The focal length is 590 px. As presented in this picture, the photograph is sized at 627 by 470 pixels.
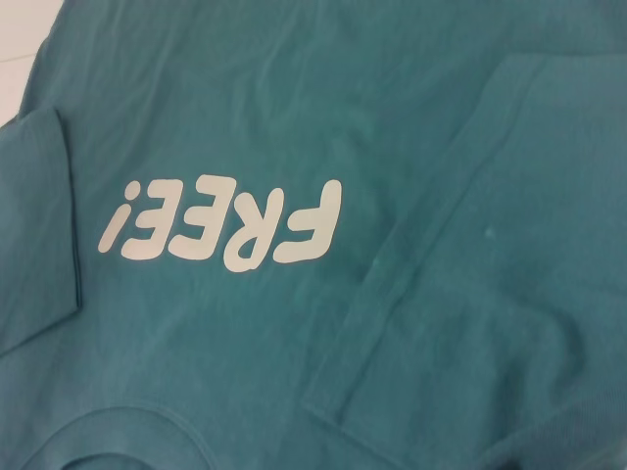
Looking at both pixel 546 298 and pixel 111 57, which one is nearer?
pixel 546 298

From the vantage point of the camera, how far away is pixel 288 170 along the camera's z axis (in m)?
0.31

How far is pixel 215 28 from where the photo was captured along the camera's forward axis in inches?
15.41

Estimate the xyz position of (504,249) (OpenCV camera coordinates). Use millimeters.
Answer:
(73, 5, 238)

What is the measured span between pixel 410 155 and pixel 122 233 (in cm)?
18.4

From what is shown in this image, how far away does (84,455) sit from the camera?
0.31 m

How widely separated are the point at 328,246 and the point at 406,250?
0.04 metres

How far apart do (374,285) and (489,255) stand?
0.05 meters

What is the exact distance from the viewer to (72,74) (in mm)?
455

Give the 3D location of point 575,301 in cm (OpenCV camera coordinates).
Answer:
(9.2, 2.3, 21.7)

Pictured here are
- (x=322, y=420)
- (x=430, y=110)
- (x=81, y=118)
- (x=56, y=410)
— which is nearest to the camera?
(x=322, y=420)

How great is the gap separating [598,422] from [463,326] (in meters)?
0.06

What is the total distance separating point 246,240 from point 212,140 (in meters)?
0.08

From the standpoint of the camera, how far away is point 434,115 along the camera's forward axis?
0.28m

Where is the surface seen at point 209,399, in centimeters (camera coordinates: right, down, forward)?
(-5.3, 7.7, 28.2)

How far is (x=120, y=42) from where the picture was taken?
1.446ft

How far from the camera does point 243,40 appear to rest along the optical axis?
1.221 ft

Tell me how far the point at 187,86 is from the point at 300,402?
22.3 centimetres

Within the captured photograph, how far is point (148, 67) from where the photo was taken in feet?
1.35

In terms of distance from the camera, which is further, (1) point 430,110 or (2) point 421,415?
(1) point 430,110

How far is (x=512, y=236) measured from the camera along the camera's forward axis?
0.781 feet

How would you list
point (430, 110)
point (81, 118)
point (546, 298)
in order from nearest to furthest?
point (546, 298), point (430, 110), point (81, 118)

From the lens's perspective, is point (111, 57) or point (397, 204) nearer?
point (397, 204)
